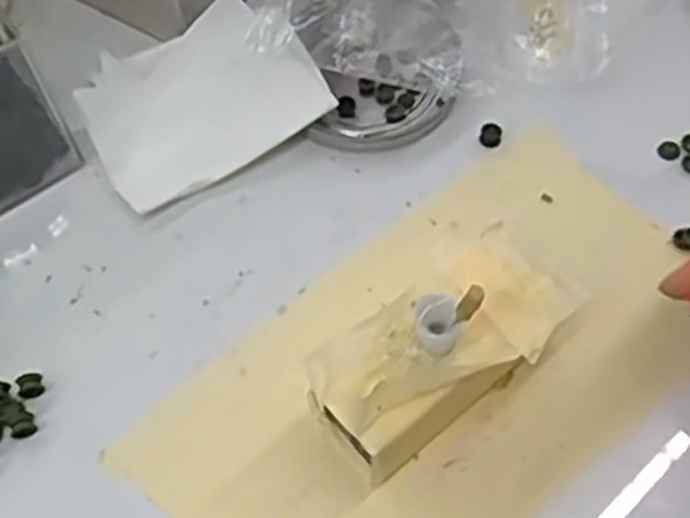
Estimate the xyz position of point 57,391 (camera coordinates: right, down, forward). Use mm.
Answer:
(-98, 45, 299)

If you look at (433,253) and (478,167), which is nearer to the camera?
(433,253)

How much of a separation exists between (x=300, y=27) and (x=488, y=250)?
0.126 m

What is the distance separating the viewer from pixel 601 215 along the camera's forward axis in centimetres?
32.1

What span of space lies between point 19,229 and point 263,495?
14.5 cm

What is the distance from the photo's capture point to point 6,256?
0.329 meters

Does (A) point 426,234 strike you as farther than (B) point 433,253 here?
Yes

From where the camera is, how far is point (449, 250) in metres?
0.280

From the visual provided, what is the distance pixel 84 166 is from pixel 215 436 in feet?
0.416

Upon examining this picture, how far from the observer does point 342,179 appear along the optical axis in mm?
335

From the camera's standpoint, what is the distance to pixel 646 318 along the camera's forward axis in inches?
11.77

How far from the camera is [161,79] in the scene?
13.72 inches

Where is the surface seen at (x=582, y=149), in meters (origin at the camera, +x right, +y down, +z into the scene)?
(0.092, -0.042, 0.331)

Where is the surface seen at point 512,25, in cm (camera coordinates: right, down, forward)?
(7.1, -9.9, 36.5)

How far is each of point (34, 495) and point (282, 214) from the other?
12.9cm

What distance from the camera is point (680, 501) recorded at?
266mm

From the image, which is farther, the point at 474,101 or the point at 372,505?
the point at 474,101

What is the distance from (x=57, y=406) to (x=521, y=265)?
0.163 m

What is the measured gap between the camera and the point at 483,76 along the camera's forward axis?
0.343 metres

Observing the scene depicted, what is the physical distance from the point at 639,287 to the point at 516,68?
10.5 cm

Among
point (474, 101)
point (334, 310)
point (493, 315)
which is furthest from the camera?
point (474, 101)

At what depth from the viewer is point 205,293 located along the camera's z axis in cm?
31.5

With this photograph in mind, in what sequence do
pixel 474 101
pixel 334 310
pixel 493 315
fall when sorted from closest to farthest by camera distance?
pixel 493 315, pixel 334 310, pixel 474 101
